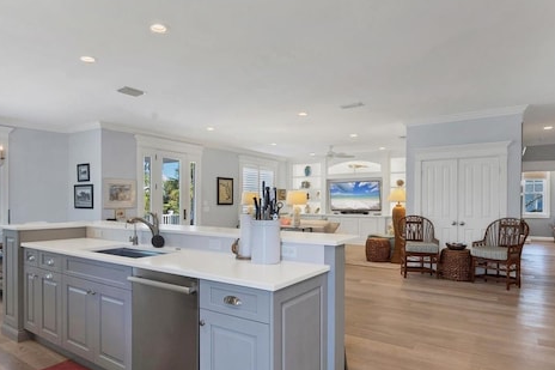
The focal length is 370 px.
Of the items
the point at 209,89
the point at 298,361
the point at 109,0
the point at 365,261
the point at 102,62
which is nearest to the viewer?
the point at 298,361

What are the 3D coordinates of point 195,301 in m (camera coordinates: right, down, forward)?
(-0.46, 0.65, 2.03)

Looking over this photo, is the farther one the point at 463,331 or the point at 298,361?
the point at 463,331

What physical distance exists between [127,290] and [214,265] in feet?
2.09

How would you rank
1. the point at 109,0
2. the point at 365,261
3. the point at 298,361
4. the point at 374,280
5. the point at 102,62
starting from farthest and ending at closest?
1. the point at 365,261
2. the point at 374,280
3. the point at 102,62
4. the point at 109,0
5. the point at 298,361

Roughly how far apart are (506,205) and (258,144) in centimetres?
529

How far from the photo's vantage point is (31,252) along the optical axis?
10.4ft

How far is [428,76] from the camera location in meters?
4.19

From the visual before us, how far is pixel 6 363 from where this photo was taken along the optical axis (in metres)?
2.77

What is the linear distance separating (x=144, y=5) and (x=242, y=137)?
17.9ft

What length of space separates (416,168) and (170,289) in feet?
17.6

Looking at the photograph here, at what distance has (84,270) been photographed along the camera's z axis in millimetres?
2697

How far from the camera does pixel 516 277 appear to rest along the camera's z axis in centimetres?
553

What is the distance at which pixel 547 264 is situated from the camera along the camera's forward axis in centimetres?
765

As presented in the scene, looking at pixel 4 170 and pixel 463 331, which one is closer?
pixel 463 331

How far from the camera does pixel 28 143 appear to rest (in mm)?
6268

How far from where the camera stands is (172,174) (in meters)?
7.81

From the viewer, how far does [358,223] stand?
1065cm

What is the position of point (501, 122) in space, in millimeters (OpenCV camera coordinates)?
(3387, -928, 5935)

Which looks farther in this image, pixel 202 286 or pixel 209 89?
pixel 209 89

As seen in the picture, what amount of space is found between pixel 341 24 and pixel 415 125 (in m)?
4.07

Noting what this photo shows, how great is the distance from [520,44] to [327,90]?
6.41 feet

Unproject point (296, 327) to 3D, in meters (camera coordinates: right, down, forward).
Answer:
(0.10, 0.77, 1.97)
